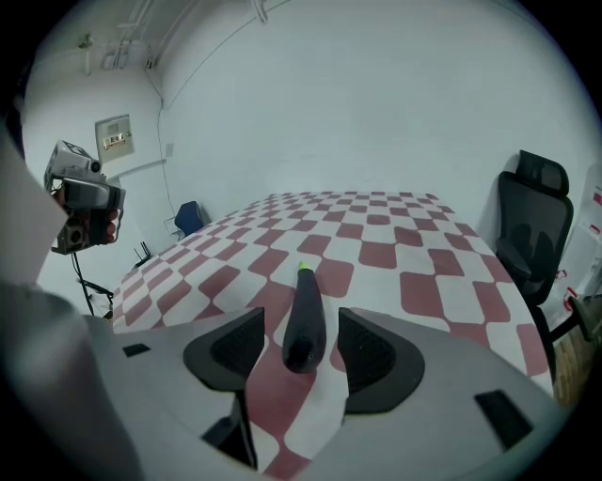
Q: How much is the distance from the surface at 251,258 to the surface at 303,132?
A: roughly 75.2 centimeters
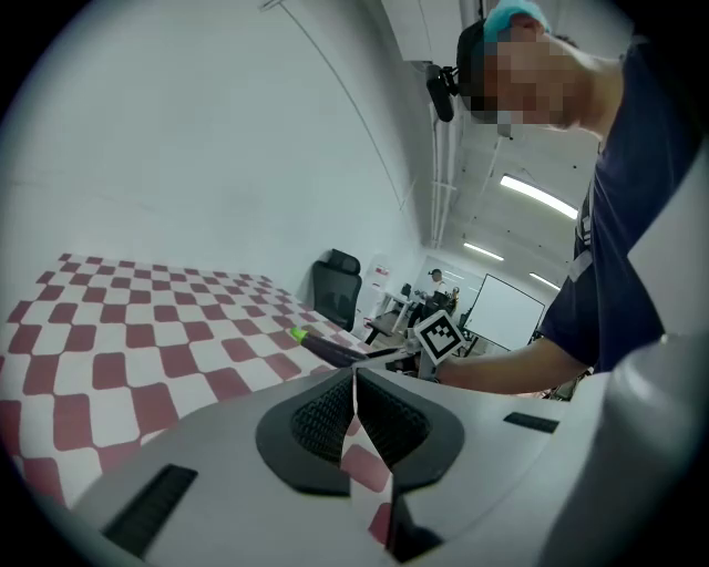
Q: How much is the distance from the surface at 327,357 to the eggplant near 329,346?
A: roughly 2.0 centimeters
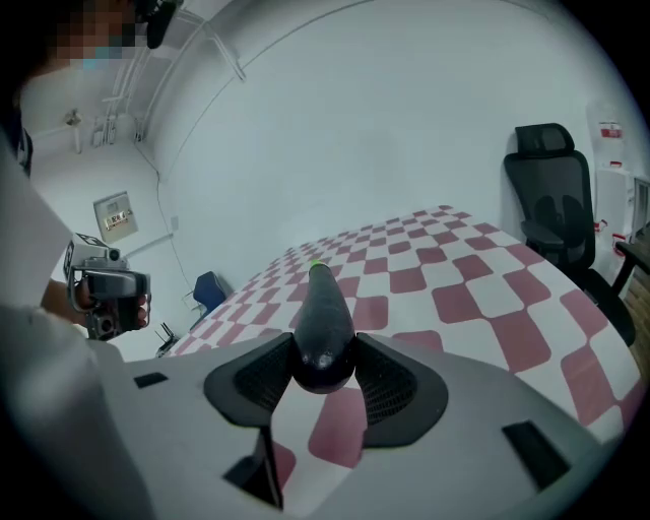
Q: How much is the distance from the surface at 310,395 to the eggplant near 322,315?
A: roughly 14.8 centimeters
